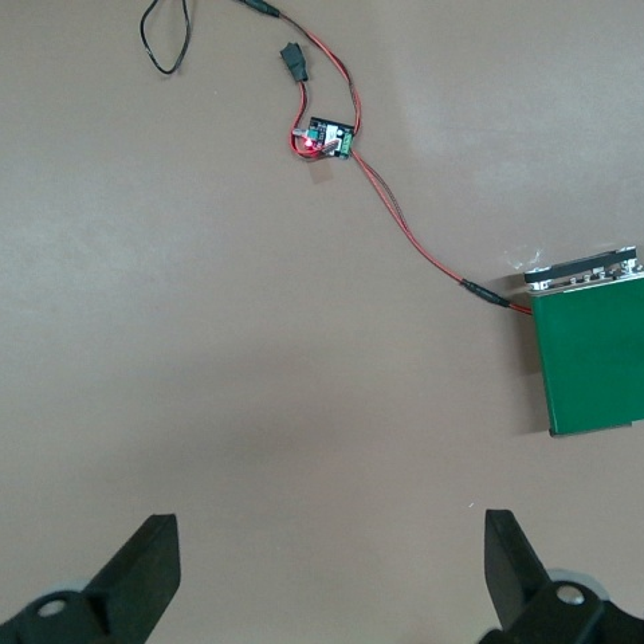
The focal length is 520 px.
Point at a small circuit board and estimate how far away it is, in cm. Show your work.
Location: (332, 134)
Endpoints: (306, 132), (350, 143)
Span in the image = √((350 − 306)² + (143 − 132)²) = 45 px
True span ≈ 4.9 cm
Distance from the camera = focal length × true span ÷ span in the image = 520 × 4.9 ÷ 45 = 56.6 cm
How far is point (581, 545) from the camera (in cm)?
64.0
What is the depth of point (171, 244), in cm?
60.2
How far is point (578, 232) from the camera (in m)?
0.573
